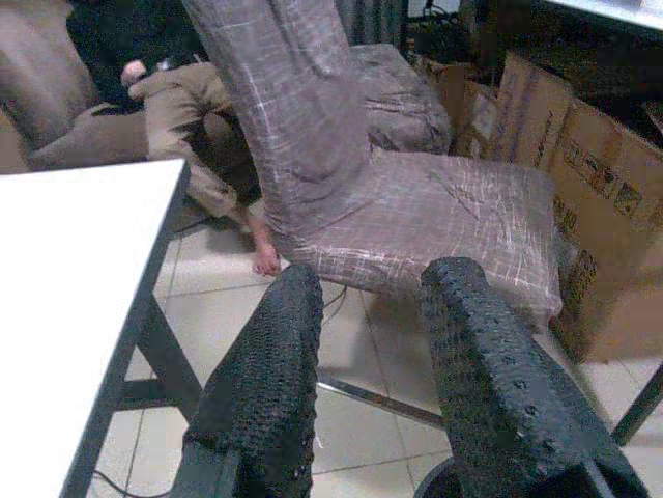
the surface at column 524, row 128 depth (from camera): 1.055 meters
the surface at column 571, row 92 distance to camera: 0.871 meters
the surface at column 240, row 274 camera depth: 1.210 meters
the surface at column 487, row 224 depth from viewpoint: 0.709 meters
the surface at column 142, row 254 distance to camera: 0.277 meters
range the surface at column 524, row 128 to the surface at column 142, row 254: 1.032 meters
camera depth of the surface at column 448, row 251: 0.661 meters
